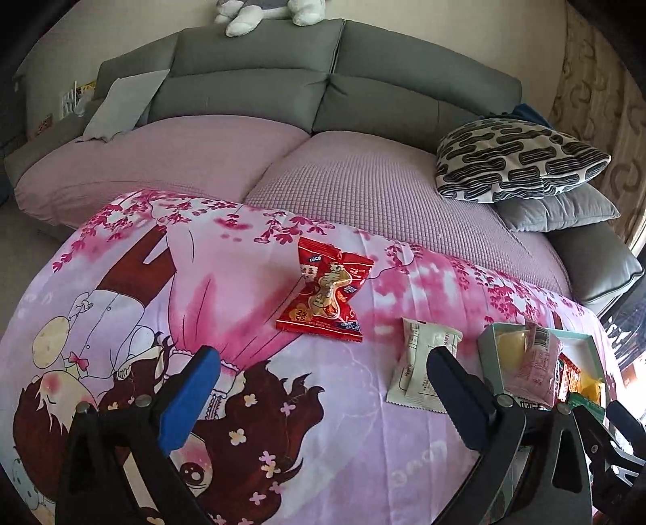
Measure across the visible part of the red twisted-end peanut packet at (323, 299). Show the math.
Physical size ~ 8.0 cm
Opposite edges: (318, 334), (333, 245)
Apparent size = sqrt((333 - 318)**2 + (334 - 245)**2) = 90 px
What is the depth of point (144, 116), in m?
0.701
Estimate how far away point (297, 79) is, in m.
0.665
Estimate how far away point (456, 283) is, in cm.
27.6
